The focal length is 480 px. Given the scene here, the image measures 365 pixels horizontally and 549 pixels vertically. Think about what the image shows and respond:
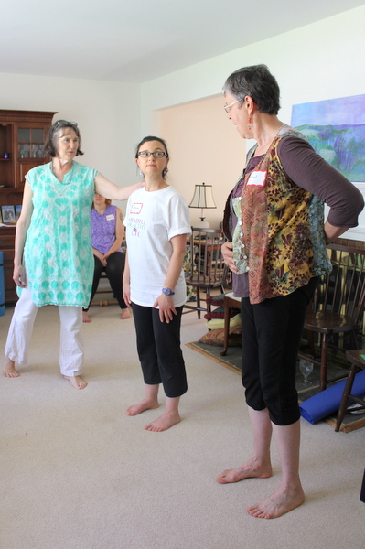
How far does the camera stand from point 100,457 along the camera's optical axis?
7.33 ft

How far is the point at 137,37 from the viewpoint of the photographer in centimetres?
389

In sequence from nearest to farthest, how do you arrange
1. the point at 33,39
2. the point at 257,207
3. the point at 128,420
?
1. the point at 257,207
2. the point at 128,420
3. the point at 33,39

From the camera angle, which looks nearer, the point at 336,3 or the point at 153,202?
the point at 153,202

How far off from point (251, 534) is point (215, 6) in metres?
3.04

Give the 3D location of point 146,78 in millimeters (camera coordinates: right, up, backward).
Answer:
(-417, 2293, -5594)

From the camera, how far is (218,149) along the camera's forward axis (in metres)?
6.74

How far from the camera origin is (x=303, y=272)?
1.55m

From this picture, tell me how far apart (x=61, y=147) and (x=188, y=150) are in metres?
3.94

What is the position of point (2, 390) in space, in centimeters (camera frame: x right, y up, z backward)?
(-111, -71, -294)

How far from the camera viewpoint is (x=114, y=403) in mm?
2801

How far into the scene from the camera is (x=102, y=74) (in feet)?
17.6

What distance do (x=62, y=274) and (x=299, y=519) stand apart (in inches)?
71.5

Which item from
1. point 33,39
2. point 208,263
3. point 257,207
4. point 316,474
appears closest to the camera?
point 257,207

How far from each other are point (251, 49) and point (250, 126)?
2833 mm

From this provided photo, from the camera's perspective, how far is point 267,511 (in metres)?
1.81

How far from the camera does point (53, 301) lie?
2.87m

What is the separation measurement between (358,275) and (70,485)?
2348 mm

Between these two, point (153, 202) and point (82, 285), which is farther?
point (82, 285)

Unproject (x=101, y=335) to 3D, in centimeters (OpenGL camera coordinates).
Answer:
(-70, -53, -414)

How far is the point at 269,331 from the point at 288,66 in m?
2.79

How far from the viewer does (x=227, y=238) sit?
187 cm
